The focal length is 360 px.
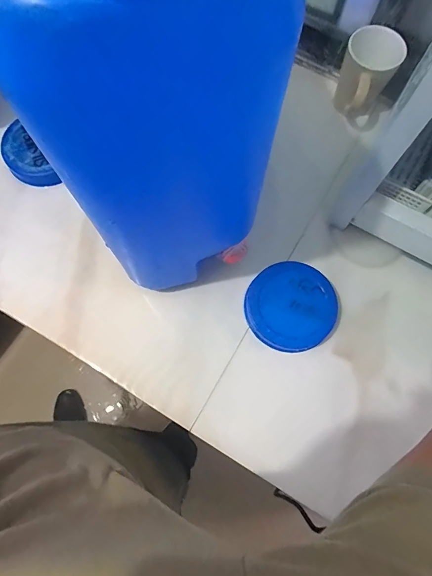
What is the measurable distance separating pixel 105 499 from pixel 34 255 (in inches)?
13.91

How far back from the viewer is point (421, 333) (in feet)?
1.64

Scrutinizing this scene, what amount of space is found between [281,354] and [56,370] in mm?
1096

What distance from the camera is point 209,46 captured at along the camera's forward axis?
0.19 metres

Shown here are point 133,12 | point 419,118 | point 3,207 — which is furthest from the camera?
point 3,207

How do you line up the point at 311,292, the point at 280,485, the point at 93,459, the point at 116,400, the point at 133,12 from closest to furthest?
1. the point at 133,12
2. the point at 93,459
3. the point at 280,485
4. the point at 311,292
5. the point at 116,400

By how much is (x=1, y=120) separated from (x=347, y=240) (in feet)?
1.85

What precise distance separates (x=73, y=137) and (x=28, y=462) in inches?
11.56

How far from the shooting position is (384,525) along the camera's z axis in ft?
0.66

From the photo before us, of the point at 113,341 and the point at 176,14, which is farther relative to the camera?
the point at 113,341

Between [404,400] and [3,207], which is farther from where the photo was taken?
[3,207]

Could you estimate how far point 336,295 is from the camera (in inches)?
19.41

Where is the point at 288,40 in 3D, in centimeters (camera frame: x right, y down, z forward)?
(4.0, -13.5, 19.6)

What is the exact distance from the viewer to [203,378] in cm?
47.9

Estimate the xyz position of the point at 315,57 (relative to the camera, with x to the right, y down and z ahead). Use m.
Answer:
(0.169, -0.390, 0.609)

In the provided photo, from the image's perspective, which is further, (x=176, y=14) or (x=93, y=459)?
(x=93, y=459)

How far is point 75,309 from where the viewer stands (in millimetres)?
505

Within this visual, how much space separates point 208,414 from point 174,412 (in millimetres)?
44

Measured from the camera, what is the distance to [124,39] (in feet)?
0.55

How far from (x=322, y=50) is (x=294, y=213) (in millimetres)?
289

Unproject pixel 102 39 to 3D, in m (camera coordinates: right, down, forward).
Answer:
(-0.052, -0.114, 0.165)

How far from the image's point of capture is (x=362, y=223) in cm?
48.0

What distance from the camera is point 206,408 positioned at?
0.46m
